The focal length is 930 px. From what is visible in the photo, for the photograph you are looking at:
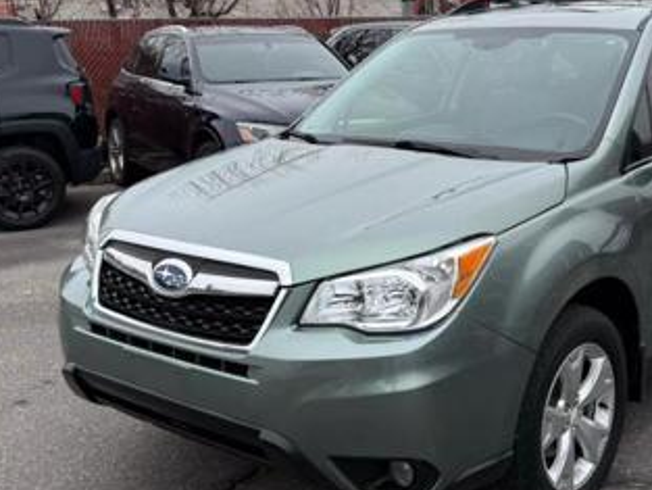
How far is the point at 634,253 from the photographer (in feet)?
10.6

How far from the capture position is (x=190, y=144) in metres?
8.38

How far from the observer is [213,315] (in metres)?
2.82

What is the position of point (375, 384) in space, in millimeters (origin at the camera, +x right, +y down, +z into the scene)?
(139, 379, 2575)

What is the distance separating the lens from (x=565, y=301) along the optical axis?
9.52ft

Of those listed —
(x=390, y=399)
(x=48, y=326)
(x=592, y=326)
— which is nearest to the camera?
(x=390, y=399)

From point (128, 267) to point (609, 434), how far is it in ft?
5.67

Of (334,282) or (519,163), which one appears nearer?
(334,282)

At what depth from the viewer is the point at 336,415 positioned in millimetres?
2602

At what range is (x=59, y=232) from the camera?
8182 millimetres

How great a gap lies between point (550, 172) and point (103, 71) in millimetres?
11248

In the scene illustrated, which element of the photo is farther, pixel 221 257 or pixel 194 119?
pixel 194 119

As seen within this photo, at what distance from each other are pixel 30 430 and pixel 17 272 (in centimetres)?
289

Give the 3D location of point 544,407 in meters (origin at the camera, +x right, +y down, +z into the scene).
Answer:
(0.69, 0.51, 2.91)

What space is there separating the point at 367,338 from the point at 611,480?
4.53ft

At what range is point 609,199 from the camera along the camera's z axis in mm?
3162

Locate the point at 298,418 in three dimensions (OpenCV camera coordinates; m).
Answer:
(-0.07, 0.47, 2.63)

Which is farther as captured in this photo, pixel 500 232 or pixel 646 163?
pixel 646 163

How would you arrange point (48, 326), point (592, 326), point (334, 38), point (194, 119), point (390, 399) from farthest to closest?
point (334, 38), point (194, 119), point (48, 326), point (592, 326), point (390, 399)

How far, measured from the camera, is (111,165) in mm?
11036

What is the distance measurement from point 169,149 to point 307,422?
257 inches

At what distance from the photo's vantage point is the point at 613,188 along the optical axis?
10.5 feet

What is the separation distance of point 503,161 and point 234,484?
1537 millimetres
